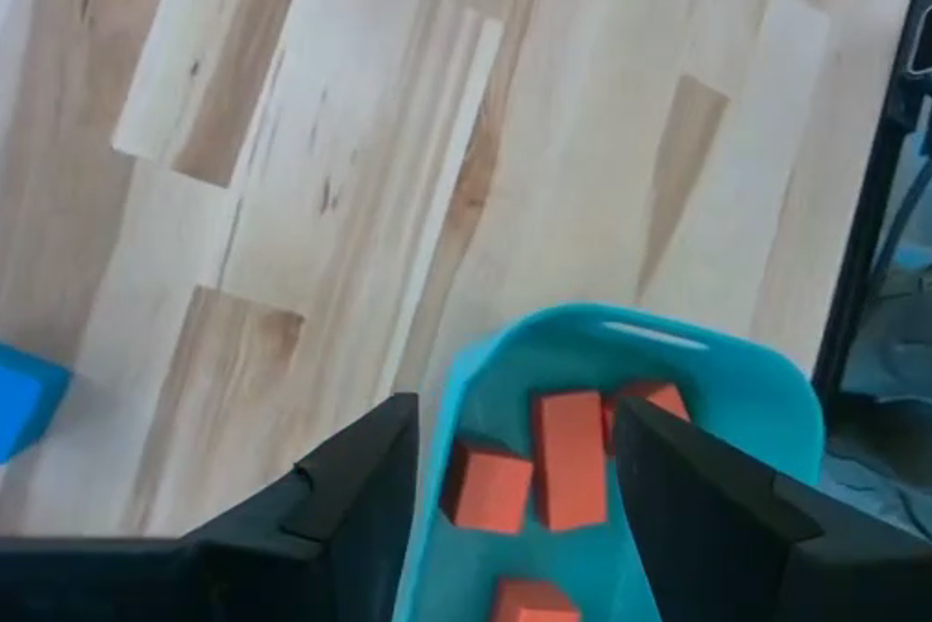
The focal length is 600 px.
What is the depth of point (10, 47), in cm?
21.5
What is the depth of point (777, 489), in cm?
7.0
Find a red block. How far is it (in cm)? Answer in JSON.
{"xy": [568, 413], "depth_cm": 26.6}
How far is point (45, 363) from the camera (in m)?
0.216
